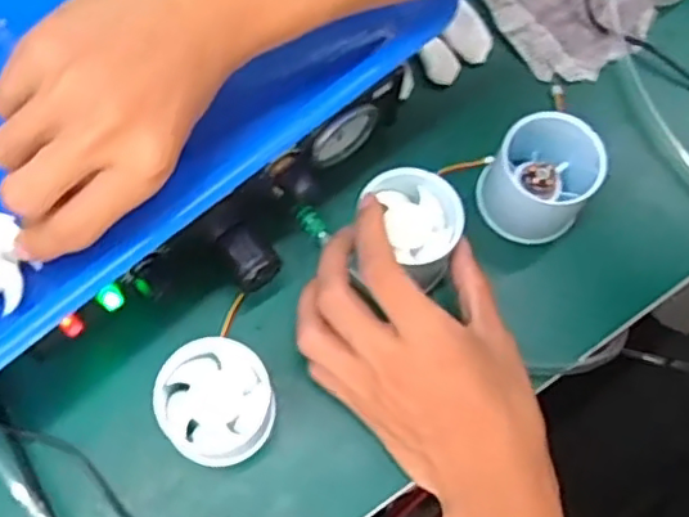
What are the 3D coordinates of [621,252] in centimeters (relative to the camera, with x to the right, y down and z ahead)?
(16.3, -0.3, 46.4)

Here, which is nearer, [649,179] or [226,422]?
[226,422]

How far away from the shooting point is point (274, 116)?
0.36 m

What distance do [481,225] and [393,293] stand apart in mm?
110

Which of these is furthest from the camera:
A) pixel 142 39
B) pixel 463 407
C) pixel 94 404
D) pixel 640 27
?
pixel 640 27

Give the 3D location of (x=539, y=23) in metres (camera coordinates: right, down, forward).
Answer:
(0.118, -0.143, 0.479)

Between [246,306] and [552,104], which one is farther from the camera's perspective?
[552,104]

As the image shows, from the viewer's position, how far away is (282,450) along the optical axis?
1.288 ft

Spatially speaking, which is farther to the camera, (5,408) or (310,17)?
(5,408)

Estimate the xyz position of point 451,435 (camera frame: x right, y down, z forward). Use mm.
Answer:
(48, 80, 347)

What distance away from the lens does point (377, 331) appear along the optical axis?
34.7 cm

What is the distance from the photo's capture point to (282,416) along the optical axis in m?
0.40

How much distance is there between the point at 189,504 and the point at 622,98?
1.113 ft

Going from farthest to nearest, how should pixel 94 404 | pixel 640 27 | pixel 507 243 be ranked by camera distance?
pixel 640 27 > pixel 507 243 > pixel 94 404

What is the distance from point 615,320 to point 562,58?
16.1 centimetres

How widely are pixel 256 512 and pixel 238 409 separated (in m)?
0.06

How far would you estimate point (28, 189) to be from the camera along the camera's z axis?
11.11 inches

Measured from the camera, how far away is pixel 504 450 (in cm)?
34.8

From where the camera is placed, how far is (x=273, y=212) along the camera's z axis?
0.41 m

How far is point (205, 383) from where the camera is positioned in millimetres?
354

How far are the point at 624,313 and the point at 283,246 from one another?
0.684ft

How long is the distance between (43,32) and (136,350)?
175 mm

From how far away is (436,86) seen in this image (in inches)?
18.19
